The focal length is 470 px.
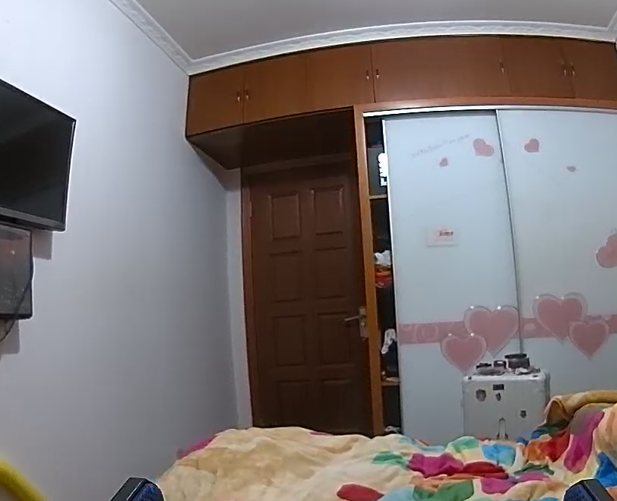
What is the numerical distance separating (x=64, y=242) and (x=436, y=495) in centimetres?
154.9

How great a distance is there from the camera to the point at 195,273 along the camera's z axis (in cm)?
272.7

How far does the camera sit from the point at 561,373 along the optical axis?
77.83 inches

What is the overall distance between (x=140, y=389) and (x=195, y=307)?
0.740m

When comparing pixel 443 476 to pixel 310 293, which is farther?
pixel 310 293

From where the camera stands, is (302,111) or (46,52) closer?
(46,52)

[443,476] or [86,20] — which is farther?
[86,20]

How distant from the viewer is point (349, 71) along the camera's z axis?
8.338 ft

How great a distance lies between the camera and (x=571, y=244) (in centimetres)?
209.7

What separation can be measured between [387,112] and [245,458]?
2.015 metres

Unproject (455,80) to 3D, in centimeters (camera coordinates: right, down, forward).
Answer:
(76.2, -96.9, 238.5)

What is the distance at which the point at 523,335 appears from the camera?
2078 mm

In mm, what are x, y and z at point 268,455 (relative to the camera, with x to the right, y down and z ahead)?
(-94, 441, 952)

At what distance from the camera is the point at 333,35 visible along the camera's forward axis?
101.30 inches

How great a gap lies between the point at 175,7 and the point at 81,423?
2.047m

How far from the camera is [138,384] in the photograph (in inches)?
78.13

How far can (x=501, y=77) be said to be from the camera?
2.326 m

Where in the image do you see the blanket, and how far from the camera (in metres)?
(376, 480), 0.864 metres
